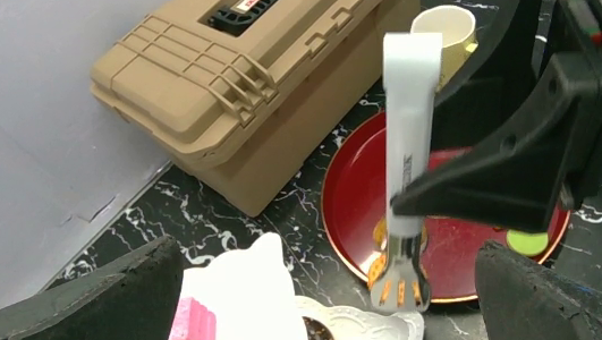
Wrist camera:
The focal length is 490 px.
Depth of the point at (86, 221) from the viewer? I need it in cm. 76.5
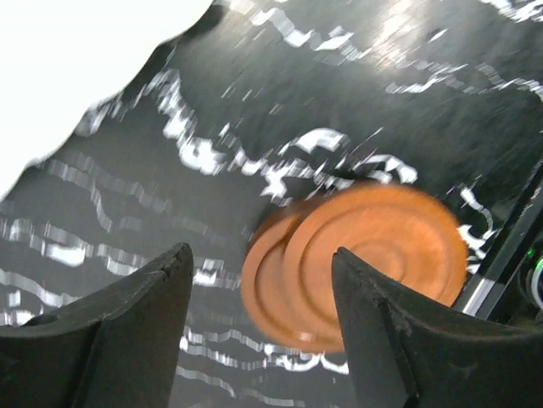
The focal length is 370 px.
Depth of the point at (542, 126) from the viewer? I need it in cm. 22.0
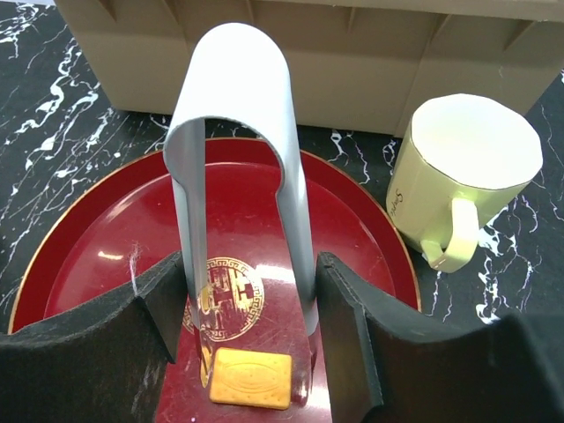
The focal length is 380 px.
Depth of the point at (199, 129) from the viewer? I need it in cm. 9.9
